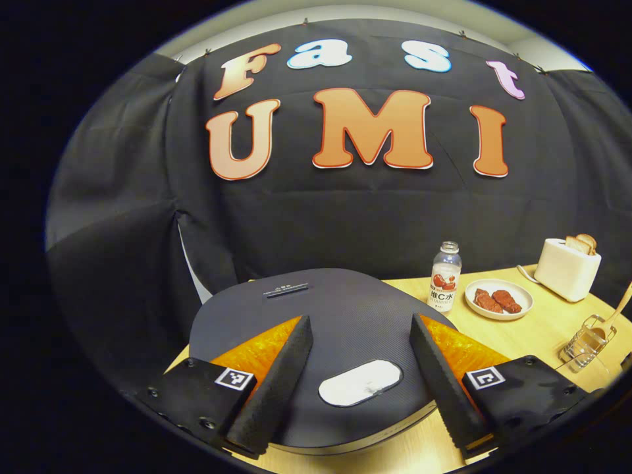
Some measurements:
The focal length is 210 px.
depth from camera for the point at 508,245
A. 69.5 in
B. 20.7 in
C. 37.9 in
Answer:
B
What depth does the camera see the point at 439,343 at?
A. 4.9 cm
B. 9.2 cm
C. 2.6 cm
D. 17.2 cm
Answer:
B
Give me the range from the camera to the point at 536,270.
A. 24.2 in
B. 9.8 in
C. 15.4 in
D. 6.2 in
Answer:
C
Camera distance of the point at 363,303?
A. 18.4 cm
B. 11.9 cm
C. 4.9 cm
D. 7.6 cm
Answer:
A
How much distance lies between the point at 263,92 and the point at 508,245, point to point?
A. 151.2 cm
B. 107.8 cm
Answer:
B
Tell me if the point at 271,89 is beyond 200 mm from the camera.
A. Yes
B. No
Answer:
A
